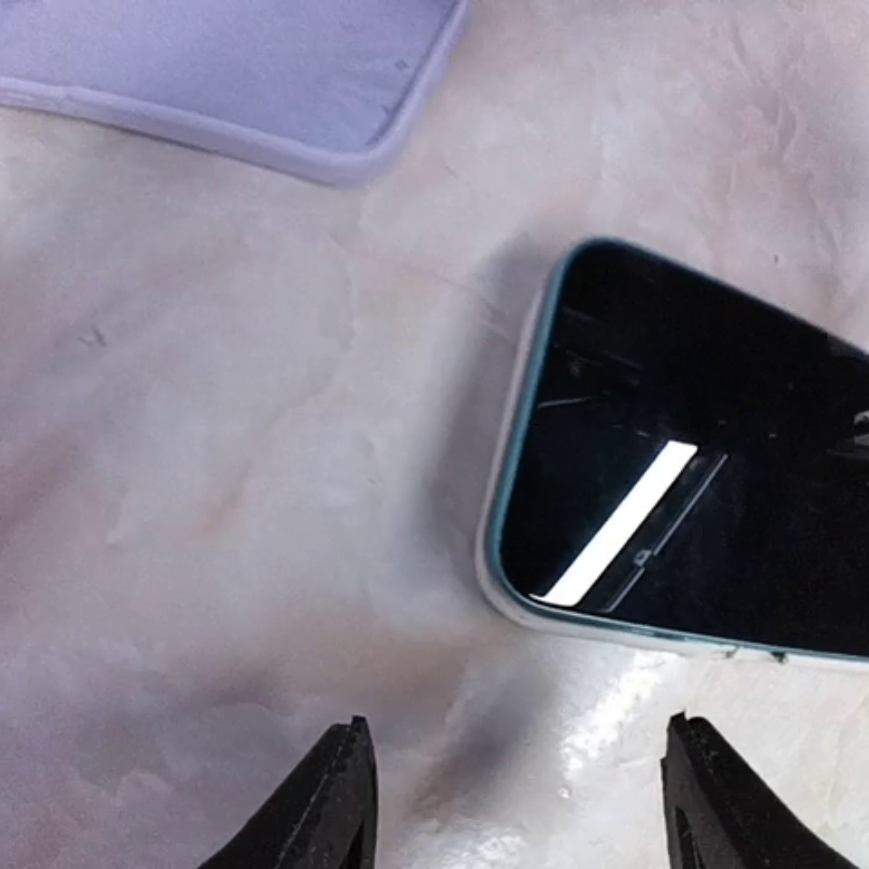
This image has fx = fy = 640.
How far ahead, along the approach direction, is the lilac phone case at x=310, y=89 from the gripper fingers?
In the pointing direction, the distance still to close between the jaws and the lilac phone case at x=310, y=89 is 9.6 cm.
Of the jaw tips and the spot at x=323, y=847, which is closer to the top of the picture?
The jaw tips are nearer the top of the picture than the spot at x=323, y=847.
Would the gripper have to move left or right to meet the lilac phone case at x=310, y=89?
Measured against the claw, the lilac phone case at x=310, y=89 lies left.
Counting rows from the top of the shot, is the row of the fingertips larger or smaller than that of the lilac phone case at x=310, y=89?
The row number is larger for the fingertips.
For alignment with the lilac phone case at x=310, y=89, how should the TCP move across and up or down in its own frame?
To line the gripper up with the lilac phone case at x=310, y=89 in its own frame, it should move 4.9 cm left and 10.3 cm up.
